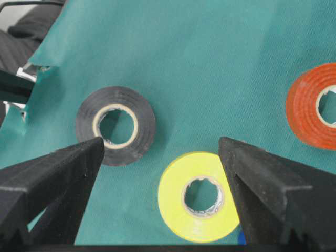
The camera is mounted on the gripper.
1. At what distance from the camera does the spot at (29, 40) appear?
12.0 inches
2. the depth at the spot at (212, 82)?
11.4 inches
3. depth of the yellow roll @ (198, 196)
11.6 inches
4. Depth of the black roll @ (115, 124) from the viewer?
11.4 inches
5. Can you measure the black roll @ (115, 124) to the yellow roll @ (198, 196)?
3.7 inches
